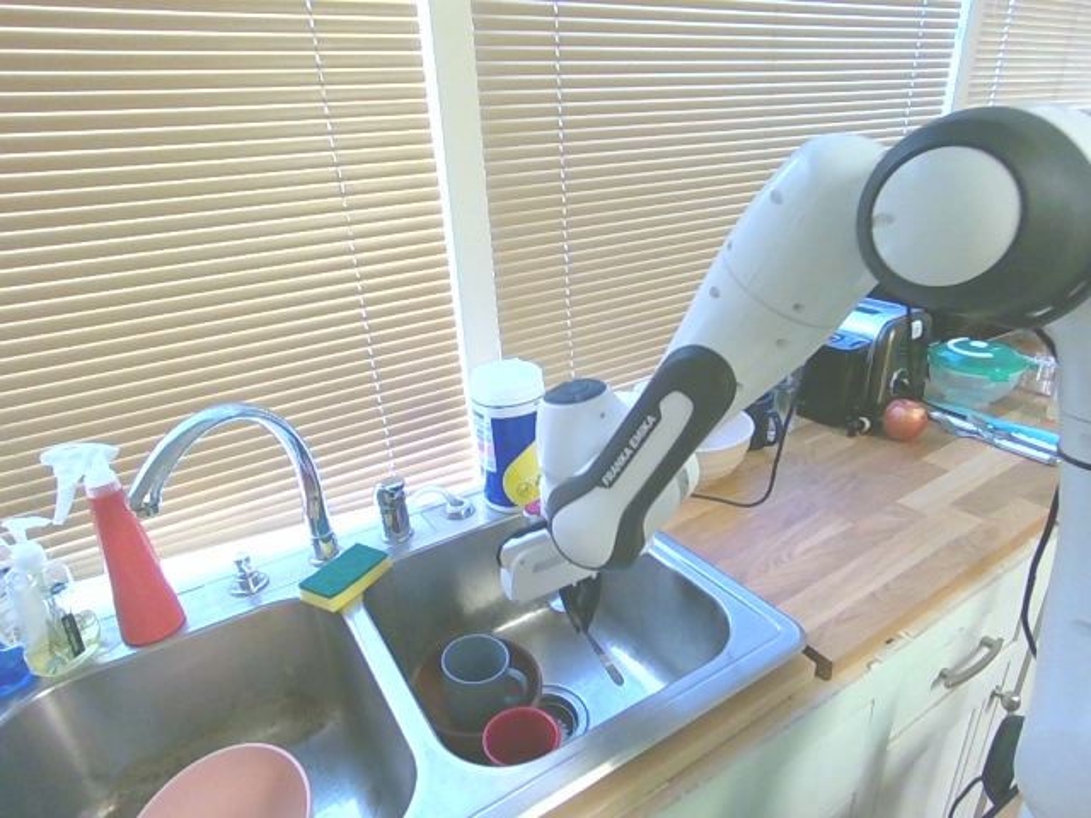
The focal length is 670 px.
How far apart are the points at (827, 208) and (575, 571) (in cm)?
50.9
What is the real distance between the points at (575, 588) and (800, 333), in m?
0.459
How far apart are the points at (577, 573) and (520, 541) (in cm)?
9.2
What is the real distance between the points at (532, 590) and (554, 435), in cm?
20.5
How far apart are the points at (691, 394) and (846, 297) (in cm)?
12.7
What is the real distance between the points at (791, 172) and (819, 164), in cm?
1.9
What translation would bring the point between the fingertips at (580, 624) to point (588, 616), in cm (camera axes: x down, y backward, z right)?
-1.7, 1.8, 1.0
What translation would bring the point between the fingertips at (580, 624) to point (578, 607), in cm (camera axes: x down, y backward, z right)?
-3.2, 3.4, -0.4
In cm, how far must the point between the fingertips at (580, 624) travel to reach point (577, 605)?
5.1
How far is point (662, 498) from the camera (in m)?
0.633
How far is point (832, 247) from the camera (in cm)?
44.7
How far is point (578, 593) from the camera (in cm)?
83.2
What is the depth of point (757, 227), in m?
0.473
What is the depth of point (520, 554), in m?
0.751
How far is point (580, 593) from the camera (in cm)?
83.3
